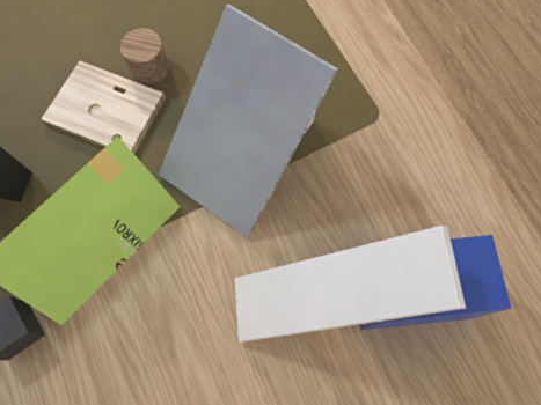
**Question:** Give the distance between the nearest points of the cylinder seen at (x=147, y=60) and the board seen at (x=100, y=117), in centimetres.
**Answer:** 0.5 centimetres

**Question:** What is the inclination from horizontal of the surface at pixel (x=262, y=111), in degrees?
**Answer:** 45 degrees

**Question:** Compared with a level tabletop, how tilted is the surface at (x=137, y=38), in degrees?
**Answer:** 0 degrees

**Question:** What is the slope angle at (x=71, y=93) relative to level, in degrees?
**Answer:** 0 degrees

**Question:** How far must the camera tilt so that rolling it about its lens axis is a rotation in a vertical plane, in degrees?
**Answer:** 73 degrees

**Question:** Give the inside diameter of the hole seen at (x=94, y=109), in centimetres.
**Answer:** 1.1 centimetres

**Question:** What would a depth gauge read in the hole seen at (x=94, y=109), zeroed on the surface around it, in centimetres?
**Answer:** 0.3 centimetres

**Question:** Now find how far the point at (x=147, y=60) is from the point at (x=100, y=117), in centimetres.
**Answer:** 6.4 centimetres

